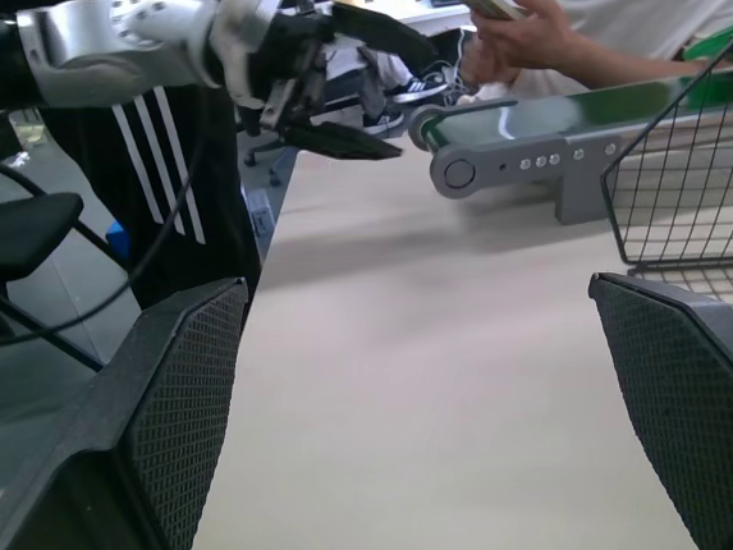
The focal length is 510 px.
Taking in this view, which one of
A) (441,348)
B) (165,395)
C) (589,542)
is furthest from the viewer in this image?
(441,348)

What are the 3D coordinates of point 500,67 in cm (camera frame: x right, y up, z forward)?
(16.9, 26.1, 62.4)

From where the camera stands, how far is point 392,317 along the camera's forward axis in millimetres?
327

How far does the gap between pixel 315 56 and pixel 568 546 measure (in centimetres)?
30.0

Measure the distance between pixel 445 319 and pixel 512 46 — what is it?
429 millimetres

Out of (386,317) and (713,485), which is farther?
(386,317)

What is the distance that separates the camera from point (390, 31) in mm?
315

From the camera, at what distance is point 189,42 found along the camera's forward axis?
32.3 centimetres

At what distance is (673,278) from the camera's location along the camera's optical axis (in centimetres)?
31.5

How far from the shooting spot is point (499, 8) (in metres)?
0.57

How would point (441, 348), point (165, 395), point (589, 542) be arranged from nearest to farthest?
point (165, 395)
point (589, 542)
point (441, 348)

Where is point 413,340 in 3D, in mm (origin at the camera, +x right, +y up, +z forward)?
(29, -40, 304)

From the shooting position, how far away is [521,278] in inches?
13.46

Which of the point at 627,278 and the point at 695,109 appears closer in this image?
the point at 627,278

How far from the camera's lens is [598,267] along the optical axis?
0.34 meters

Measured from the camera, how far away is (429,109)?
1.421 ft

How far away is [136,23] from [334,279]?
8.43 inches

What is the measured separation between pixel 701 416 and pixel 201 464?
0.07 meters

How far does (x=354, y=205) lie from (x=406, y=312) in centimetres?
17.5

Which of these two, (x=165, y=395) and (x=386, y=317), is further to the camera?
(x=386, y=317)

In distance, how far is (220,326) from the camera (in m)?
0.09

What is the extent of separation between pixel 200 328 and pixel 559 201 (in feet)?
1.17

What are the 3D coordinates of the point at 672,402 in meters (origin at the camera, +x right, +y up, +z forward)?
(0.046, -0.019, 0.076)
